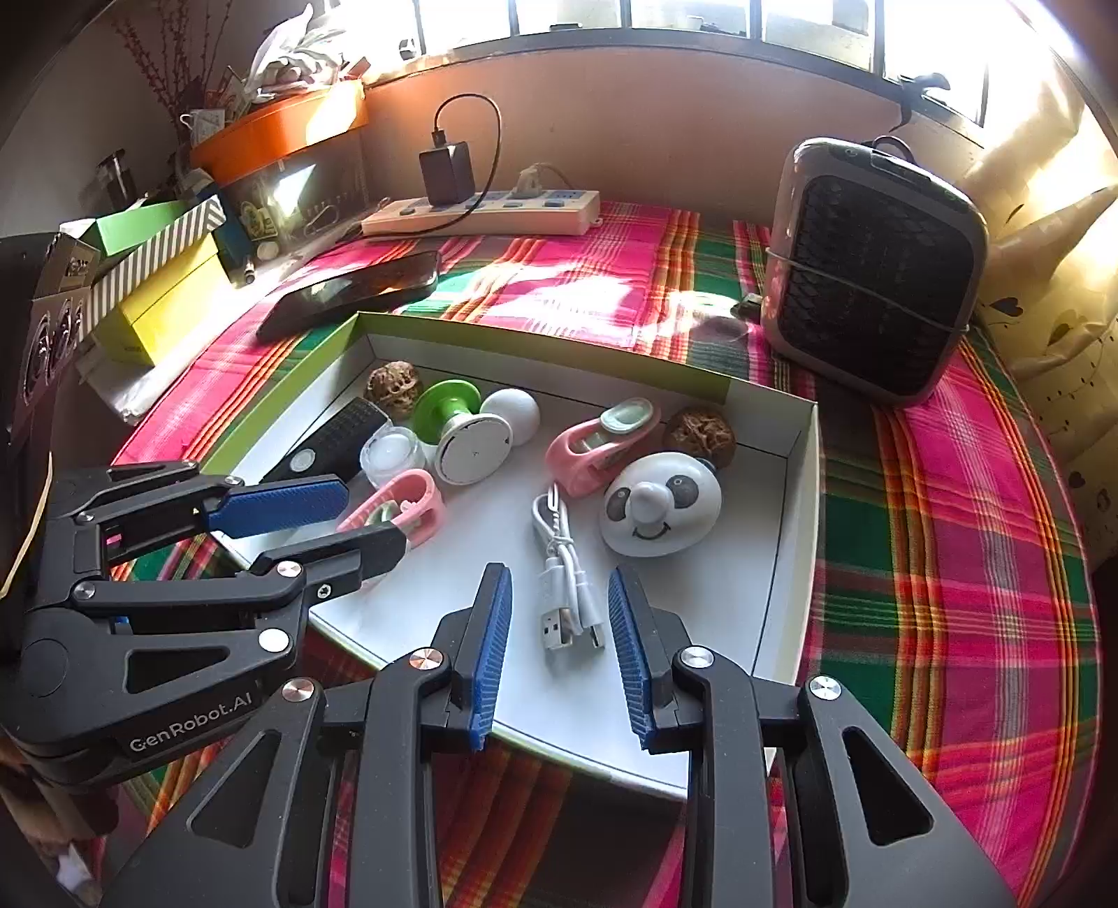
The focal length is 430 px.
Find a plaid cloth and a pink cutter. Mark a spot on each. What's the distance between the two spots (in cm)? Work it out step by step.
Plaid cloth: pixel (914, 612), depth ≈ 12.4 cm
Pink cutter: pixel (584, 458), depth ≈ 15.7 cm
Difference across the image ≈ 15.1 cm
Depth difference = 15.7 − 12.4 = 3.3 cm
Total distance = √(difference across the image² + depth difference²) = √(15.1² + 3.3²) = 15.5 cm
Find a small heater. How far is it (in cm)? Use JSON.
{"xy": [879, 250], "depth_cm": 13.9}
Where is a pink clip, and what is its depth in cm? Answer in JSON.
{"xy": [413, 489], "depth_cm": 16.3}
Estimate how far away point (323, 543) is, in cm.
11.4
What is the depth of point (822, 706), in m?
0.059
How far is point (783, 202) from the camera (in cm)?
16.5
